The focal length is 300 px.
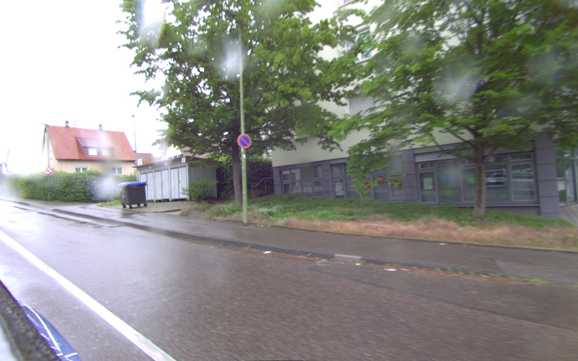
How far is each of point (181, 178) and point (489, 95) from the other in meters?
13.8

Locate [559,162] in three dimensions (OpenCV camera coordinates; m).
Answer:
(8.37, -0.51, 9.14)

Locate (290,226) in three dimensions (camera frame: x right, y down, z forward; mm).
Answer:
(177, 1281, 8311)

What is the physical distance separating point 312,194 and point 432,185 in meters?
5.63

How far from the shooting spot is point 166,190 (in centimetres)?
1686

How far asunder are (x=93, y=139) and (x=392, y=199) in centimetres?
4815

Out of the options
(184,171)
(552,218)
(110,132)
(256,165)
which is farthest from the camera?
(110,132)

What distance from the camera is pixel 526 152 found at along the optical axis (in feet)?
31.7

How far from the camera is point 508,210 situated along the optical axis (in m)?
9.96

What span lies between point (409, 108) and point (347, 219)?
3.22 metres

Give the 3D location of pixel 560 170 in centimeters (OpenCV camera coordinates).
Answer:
(833, -27, 909)

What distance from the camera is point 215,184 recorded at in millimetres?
15073

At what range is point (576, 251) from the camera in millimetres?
5522

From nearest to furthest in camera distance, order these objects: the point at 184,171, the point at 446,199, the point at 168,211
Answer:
1. the point at 446,199
2. the point at 168,211
3. the point at 184,171

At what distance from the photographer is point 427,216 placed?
8390 millimetres

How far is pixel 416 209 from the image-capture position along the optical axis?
10.1 m

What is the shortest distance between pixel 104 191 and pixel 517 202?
27.0 m

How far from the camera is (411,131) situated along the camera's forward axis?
7106 mm

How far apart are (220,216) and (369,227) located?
5.27m

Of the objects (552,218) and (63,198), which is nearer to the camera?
(552,218)

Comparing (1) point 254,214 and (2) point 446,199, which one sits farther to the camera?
(2) point 446,199

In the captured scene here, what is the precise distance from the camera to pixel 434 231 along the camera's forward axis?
6.84 metres

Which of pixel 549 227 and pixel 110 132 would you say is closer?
pixel 549 227
